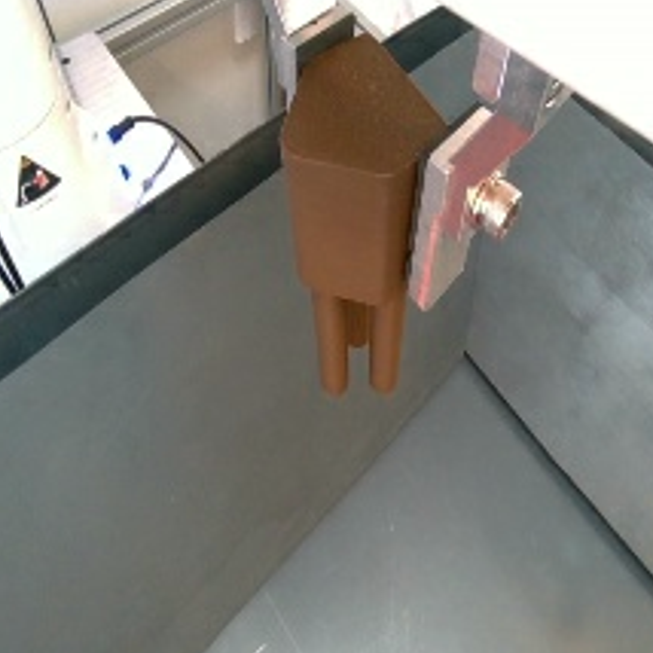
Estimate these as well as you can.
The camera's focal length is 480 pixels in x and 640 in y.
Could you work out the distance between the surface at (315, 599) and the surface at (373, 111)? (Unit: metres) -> approx. 0.340 m
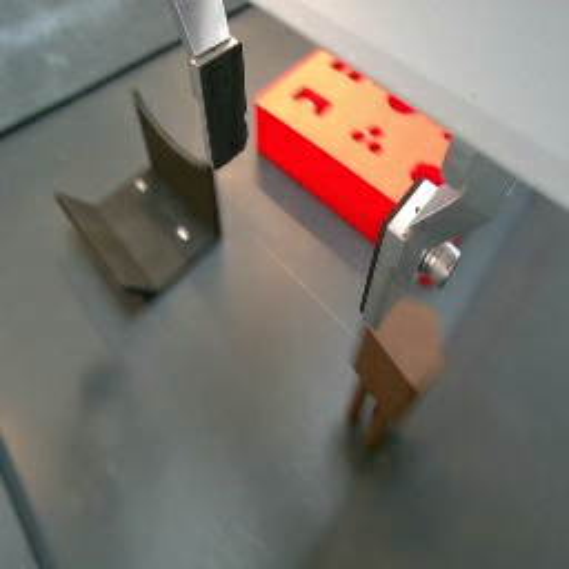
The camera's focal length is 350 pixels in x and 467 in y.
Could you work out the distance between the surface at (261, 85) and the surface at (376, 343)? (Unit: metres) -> approx. 0.384 m
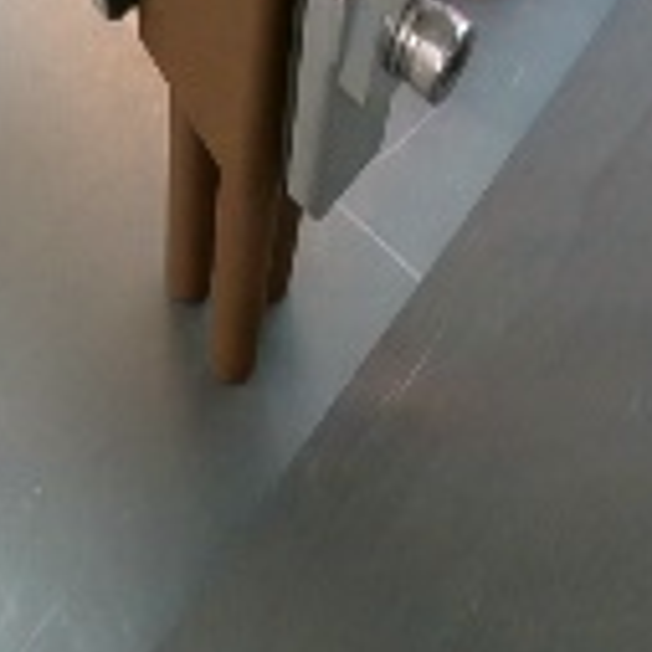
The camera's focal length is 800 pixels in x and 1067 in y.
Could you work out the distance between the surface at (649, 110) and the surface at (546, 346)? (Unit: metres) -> approx. 0.066 m
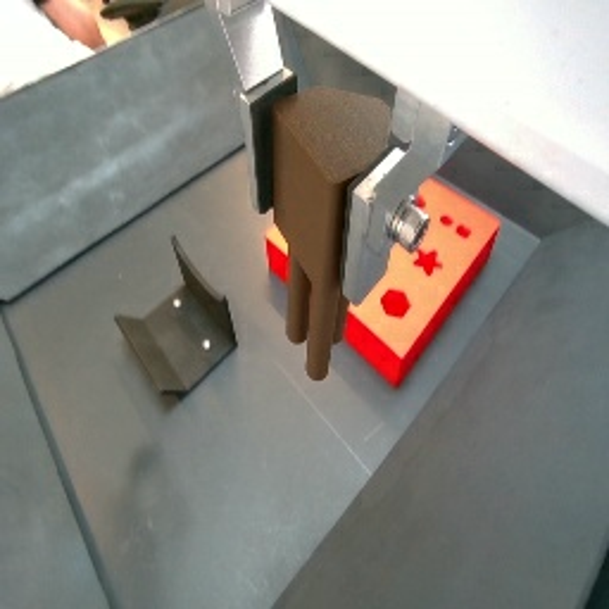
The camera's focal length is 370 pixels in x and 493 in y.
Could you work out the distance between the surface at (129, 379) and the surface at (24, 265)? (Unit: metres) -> approx. 0.247 m
